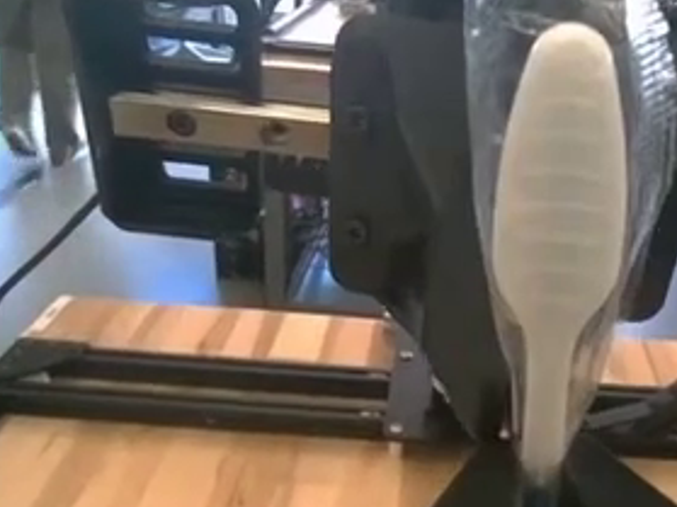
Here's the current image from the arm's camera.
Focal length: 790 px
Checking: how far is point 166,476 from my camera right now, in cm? 57.9
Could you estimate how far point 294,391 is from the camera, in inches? 25.7
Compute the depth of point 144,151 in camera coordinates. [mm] 187
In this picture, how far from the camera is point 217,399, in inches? 25.2
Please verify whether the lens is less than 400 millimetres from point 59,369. No.
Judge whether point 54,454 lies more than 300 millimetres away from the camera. Yes.
